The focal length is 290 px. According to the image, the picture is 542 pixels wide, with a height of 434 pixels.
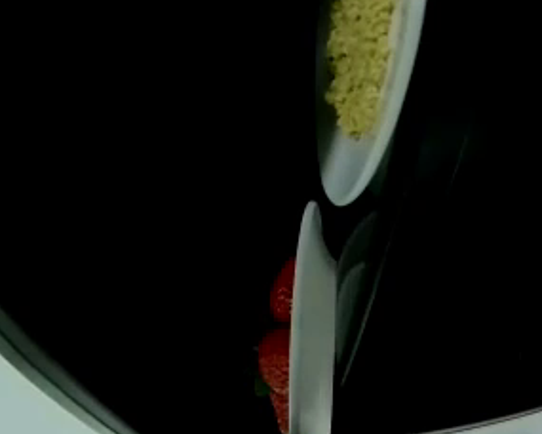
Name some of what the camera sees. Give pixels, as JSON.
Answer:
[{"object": "red strawberries", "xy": [276, 362]}]

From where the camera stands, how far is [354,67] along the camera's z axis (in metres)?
0.11

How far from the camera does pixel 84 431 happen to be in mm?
500

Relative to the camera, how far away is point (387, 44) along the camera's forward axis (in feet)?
0.30

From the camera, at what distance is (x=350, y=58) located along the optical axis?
4.59 inches
